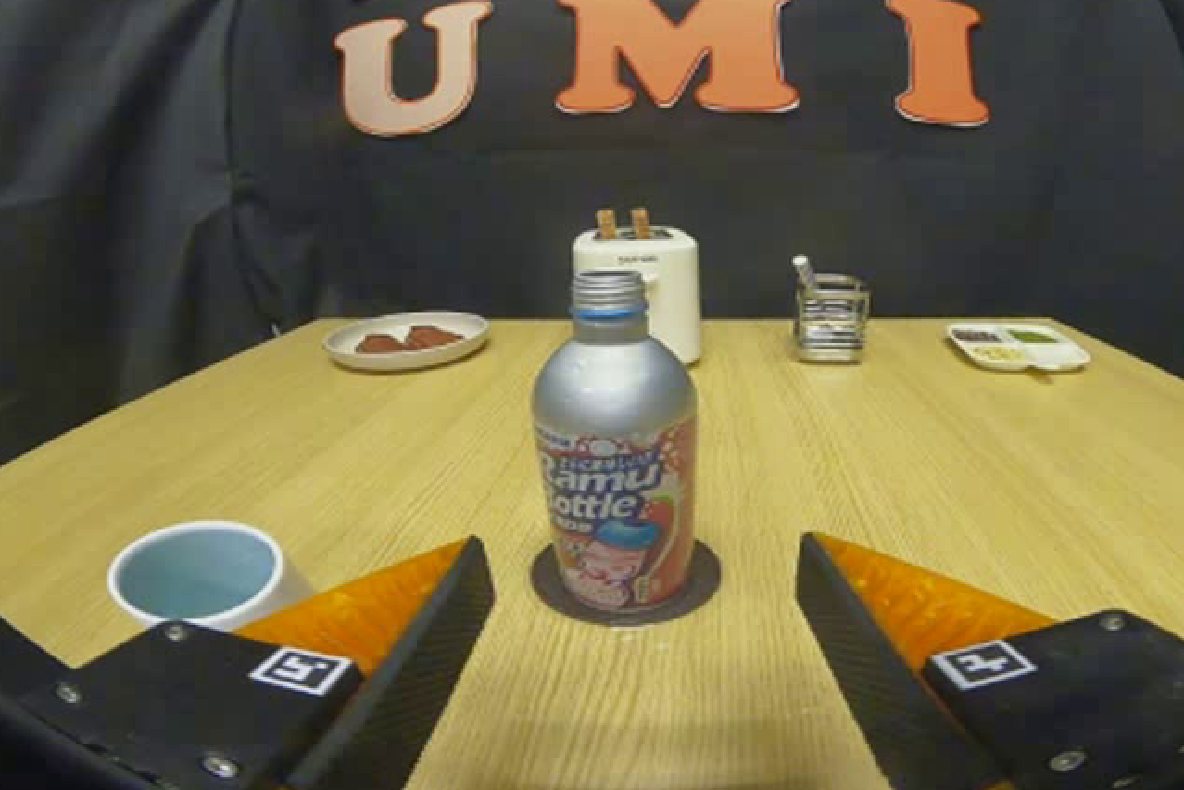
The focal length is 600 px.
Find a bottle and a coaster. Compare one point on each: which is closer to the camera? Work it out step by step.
Bottle: pixel (614, 462), depth ≈ 23.7 cm
Coaster: pixel (554, 592), depth ≈ 28.0 cm
Depths: 23.7 < 28.0
Closer to the camera: bottle
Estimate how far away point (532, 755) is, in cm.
16.4
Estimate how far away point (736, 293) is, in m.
0.933
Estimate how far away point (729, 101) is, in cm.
85.9
